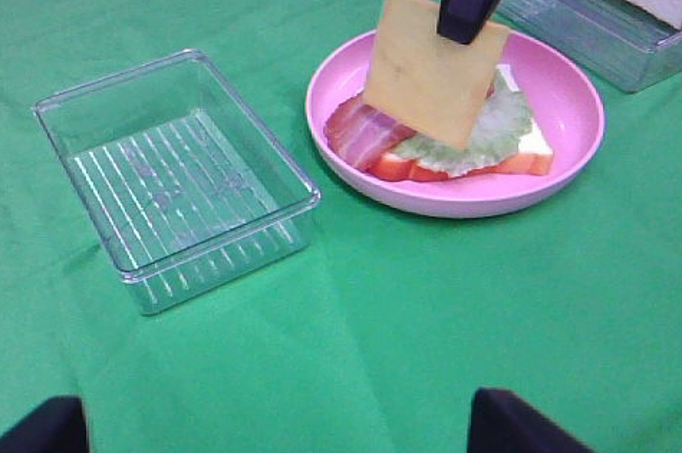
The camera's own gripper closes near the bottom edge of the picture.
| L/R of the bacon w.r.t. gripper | right |
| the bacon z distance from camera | 19.8in |
